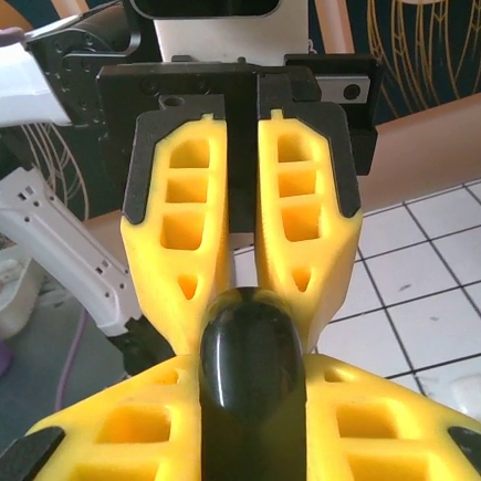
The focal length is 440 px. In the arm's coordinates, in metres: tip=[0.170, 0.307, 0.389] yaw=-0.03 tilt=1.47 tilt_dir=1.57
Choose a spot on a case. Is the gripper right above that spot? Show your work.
Case: pixel (250, 375)
Where the gripper would land: (253, 381)
Gap right in the image ≈ 0.004 m
Gap up in the image ≈ -0.014 m
Image right, in the arm's axes = (cos(yaw), sin(yaw)) = (cos(-0.03), sin(-0.03)) = (1.000, -0.030)
Image up, in the arm's axes = (-sin(yaw), cos(yaw)) = (0.030, 1.000)
Move = gap right × image right + gap up × image up = 0.004 × (1.000, -0.030) + (-0.014) × (0.030, 1.000) = (0.004, -0.014) m
Target = tip + move = (0.170, 0.307) + (0.004, -0.014) = (0.174, 0.293) m
Distance to move = √(0.004² + (-0.014)²) = 0.015 m
Lined up (within 0.02 m)? 0.015 < 0.02, so yes
